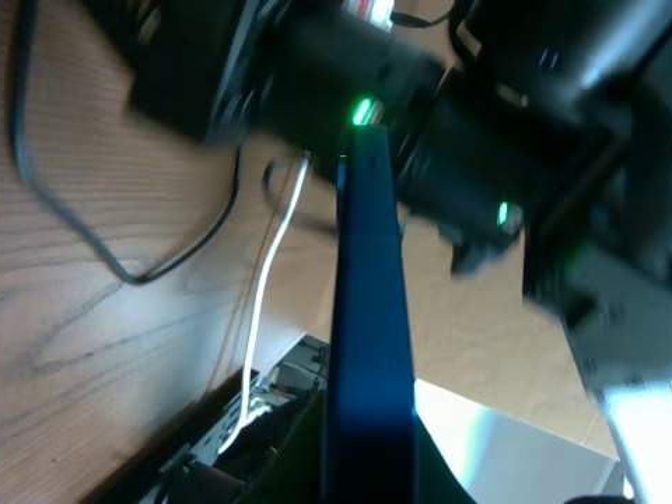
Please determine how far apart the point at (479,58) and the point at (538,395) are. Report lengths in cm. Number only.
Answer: 85.8
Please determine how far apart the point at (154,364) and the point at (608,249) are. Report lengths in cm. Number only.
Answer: 35.6
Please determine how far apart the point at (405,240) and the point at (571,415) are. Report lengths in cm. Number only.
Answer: 46.1
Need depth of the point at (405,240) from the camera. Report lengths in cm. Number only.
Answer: 89.6
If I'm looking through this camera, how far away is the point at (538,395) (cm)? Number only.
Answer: 85.1
